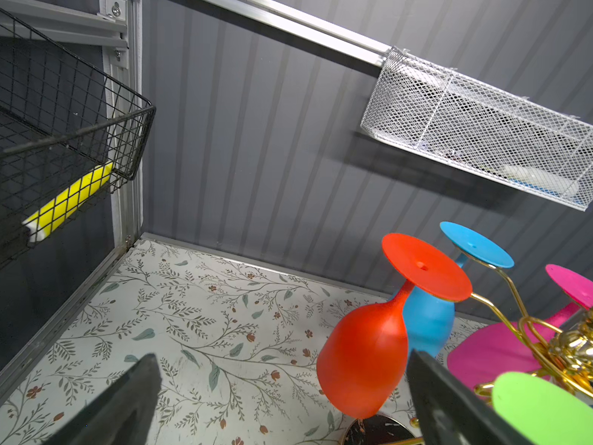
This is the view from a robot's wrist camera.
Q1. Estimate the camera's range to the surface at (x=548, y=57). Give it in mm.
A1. 449 mm.

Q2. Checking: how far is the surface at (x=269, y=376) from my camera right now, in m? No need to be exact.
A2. 0.41 m.

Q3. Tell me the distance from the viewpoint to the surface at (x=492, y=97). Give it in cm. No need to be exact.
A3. 38 cm.

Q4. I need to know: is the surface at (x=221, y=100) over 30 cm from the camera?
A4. Yep.

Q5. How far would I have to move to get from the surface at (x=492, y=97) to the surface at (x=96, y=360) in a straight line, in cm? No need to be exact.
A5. 67 cm.

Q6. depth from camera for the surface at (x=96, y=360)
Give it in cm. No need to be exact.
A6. 35 cm.

